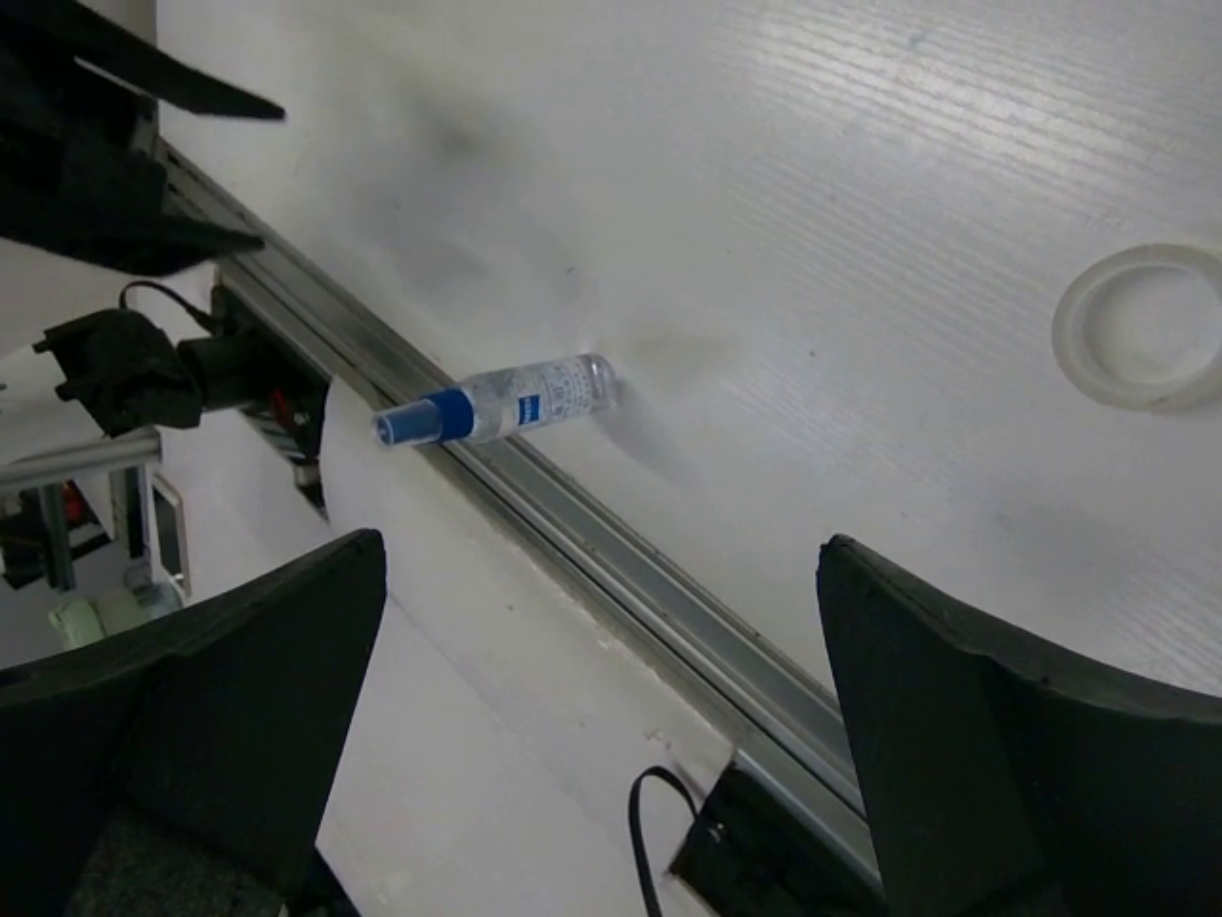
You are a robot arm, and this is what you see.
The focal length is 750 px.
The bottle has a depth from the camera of 340 mm.
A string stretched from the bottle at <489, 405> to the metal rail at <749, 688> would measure 195 mm.
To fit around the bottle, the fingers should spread 30 mm.
